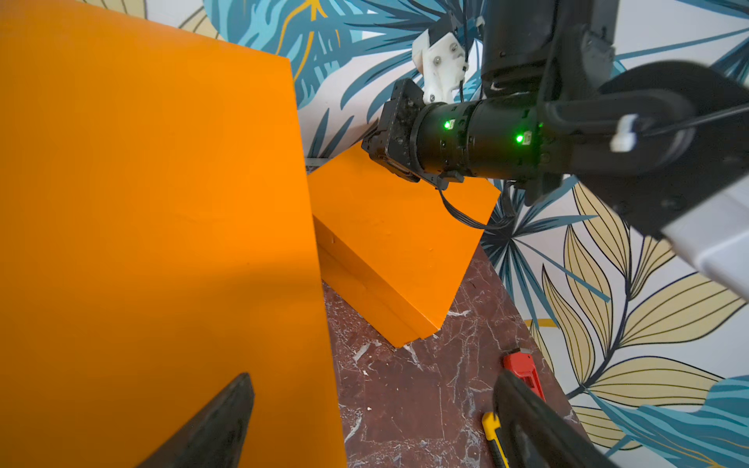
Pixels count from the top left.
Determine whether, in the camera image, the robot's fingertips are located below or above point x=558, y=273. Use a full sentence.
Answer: The robot's fingertips appear below point x=558, y=273 in the camera image.
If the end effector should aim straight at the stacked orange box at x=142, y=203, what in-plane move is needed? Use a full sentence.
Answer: The planar move that aligns the end effector with the stacked orange box at x=142, y=203 is 12.5 cm to the left and 3.7 cm up.
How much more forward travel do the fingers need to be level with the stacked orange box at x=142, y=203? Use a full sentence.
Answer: The forward distance from the fingertips along the tool axis to the stacked orange box at x=142, y=203 is 7.1 cm.
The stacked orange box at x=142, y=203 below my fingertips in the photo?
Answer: No.
